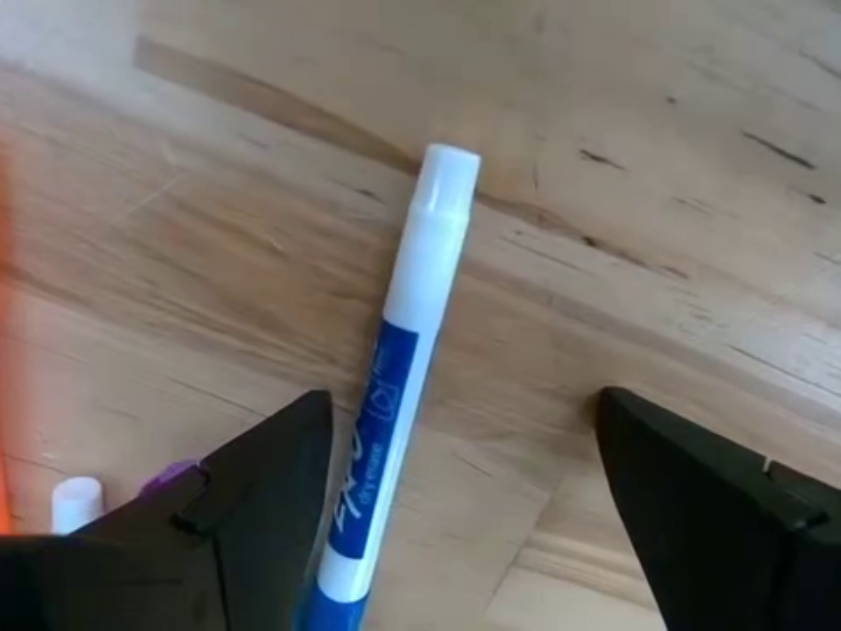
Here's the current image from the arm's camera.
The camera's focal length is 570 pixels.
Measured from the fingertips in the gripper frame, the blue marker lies 0.016 metres to the left, 0.012 metres up and 0.015 metres back.
